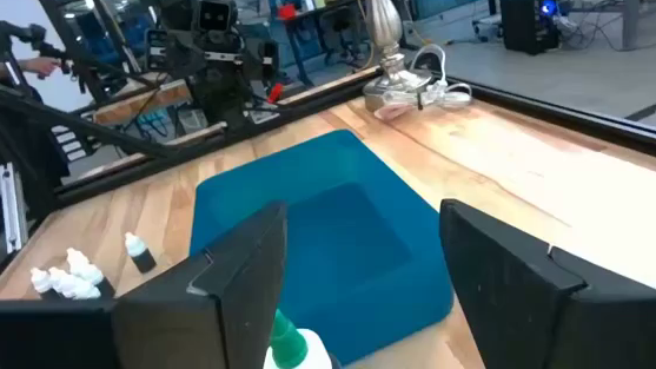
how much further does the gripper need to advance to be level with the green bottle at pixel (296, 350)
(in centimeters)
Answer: The green bottle at pixel (296, 350) is 2.1 cm ahead.
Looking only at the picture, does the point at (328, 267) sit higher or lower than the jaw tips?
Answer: In the picture, the point at (328, 267) appears lower than the jaw tips.
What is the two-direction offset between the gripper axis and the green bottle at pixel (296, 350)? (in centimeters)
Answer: In gripper coordinates, pointing the fingers straight at the green bottle at pixel (296, 350) calls for a shift of 2.6 cm to the left and 7.2 cm down.
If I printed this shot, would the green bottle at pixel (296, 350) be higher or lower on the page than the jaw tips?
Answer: The green bottle at pixel (296, 350) is lower in the shot.
